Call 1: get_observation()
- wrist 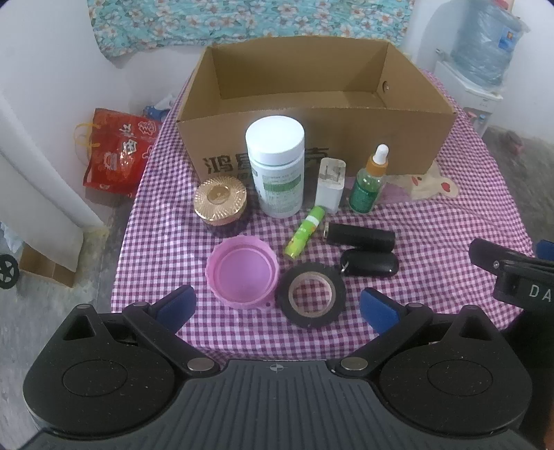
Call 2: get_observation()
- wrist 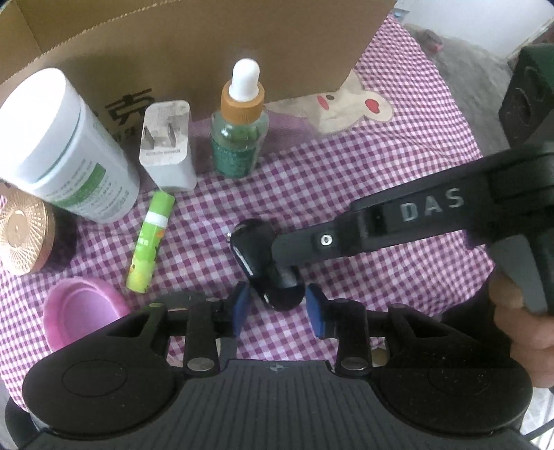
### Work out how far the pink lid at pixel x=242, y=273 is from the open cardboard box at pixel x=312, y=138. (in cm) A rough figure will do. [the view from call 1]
about 17 centimetres

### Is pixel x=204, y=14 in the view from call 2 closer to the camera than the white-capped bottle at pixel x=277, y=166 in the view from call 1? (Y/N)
Y

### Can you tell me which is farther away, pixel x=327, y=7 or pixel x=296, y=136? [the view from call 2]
pixel x=296, y=136

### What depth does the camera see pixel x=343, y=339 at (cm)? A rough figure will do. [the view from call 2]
about 7 centimetres

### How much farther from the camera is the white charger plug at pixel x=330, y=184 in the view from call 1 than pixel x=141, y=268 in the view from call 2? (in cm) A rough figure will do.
13 centimetres

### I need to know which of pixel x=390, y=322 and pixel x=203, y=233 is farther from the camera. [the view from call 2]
pixel x=203, y=233

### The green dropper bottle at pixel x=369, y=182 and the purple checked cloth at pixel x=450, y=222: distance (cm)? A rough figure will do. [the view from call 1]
about 15 centimetres

